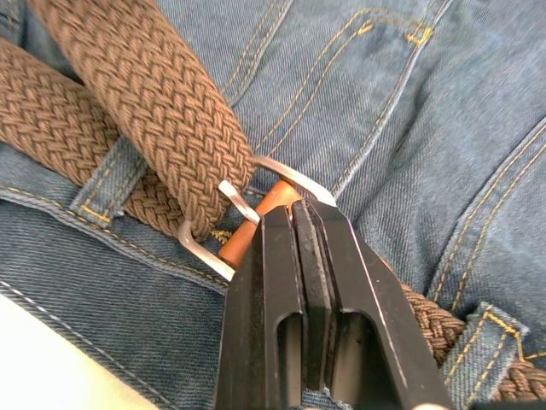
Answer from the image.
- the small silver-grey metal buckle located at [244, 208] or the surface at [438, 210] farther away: the surface at [438, 210]
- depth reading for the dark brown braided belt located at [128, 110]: 9.8 centimeters
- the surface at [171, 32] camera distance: 10.3 centimeters
